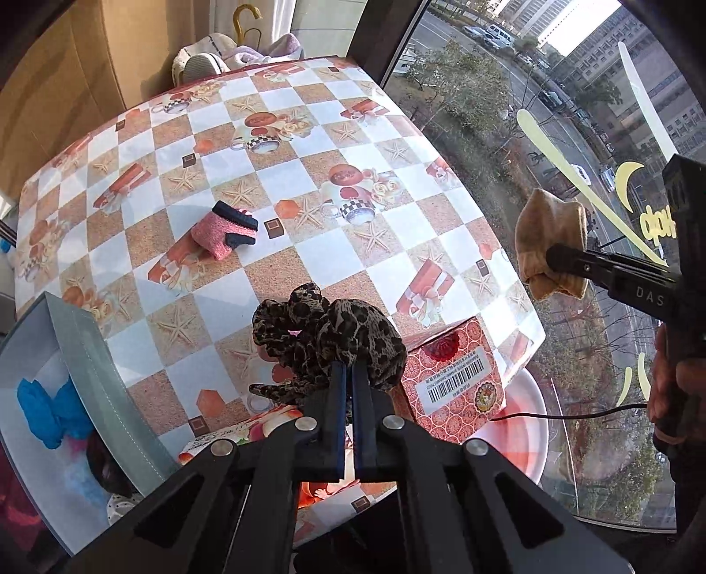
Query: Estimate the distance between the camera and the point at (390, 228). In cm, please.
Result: 35.7 centimetres
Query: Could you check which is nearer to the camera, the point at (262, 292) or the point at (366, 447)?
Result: the point at (366, 447)
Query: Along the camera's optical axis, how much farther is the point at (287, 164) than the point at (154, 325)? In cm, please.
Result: 9.2 centimetres
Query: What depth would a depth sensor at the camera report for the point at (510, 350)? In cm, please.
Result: 36.6 centimetres
